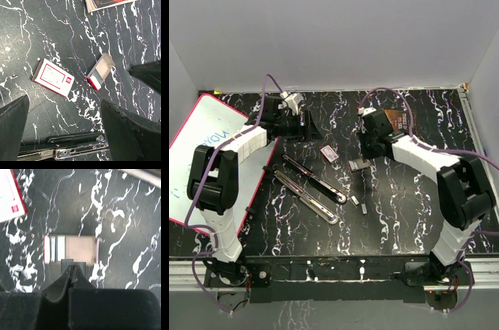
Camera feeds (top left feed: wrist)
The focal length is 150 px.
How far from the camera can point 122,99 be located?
0.395 m

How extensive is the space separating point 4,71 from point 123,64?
0.297 m

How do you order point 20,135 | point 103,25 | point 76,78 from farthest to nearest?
point 103,25 → point 76,78 → point 20,135

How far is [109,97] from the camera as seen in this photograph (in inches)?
13.96

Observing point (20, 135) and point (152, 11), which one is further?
point (152, 11)

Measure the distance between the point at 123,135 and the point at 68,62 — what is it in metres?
0.193

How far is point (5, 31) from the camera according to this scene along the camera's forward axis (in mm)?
188

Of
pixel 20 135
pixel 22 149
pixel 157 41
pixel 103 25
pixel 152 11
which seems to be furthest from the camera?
pixel 157 41

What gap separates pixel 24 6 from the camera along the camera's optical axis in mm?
204

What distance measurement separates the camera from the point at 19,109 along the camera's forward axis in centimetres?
11.7

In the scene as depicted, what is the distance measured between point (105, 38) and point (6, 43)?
0.218 meters

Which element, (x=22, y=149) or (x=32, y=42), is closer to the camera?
(x=22, y=149)

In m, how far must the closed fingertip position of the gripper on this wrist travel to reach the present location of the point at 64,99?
0.117

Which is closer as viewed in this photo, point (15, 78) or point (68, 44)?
point (15, 78)

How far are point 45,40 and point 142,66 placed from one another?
0.172m

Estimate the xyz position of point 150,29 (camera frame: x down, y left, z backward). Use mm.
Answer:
(-164, -223, -487)

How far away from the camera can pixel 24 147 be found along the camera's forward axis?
200mm

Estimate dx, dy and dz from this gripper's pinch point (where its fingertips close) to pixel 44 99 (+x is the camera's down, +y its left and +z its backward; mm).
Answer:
(13, 42, -87)

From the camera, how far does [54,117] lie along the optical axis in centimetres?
25.1

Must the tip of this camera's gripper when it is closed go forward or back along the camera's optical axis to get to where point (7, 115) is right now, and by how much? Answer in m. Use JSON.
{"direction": "back", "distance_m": 0.056}

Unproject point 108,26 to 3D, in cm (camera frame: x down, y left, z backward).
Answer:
(-12.3, -6.4, -34.0)

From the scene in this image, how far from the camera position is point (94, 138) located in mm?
314

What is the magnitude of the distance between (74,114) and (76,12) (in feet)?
0.635

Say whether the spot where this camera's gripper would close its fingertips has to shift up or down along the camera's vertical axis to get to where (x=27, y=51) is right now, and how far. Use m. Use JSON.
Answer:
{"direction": "up", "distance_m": 0.063}

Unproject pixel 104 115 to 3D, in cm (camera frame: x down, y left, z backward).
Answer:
(3.2, -2.2, -13.3)

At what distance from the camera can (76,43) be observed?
27.6 centimetres

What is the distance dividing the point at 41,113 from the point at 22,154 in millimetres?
65
